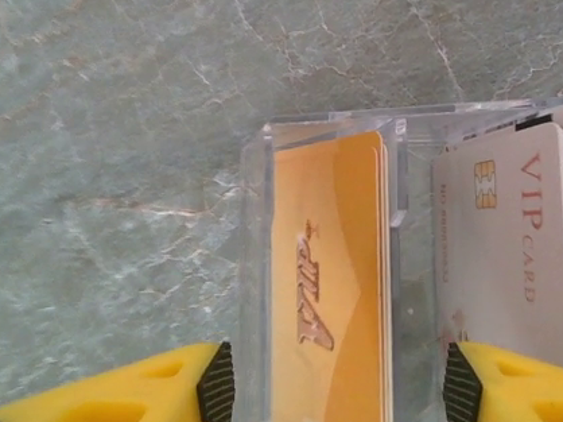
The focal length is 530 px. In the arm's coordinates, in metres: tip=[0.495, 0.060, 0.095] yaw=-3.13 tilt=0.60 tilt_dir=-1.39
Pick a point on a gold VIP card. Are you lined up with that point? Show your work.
Gold VIP card: at (330, 401)
Spot straight below the gripper: (354, 337)
Gap right in the picture ≈ -0.006 m
Gap up in the picture ≈ -0.016 m
Picture right, in the arm's axes = (cos(yaw), sin(yaw)) = (cos(-3.13), sin(-3.13)) = (-1.000, -0.012)
Picture up, in the arm's axes = (-sin(yaw), cos(yaw)) = (0.012, -1.000)
Move = gap right × picture right + gap up × picture up = -0.006 × (-1.000, -0.012) + (-0.016) × (0.012, -1.000) = (0.006, 0.016) m
Target = tip + move = (0.495, 0.060) + (0.006, 0.016) = (0.501, 0.076) m
Length of the move = √(0.006² + 0.016²) = 0.017 m
Lined up (within 0.02 m)? 0.017 < 0.02, so yes
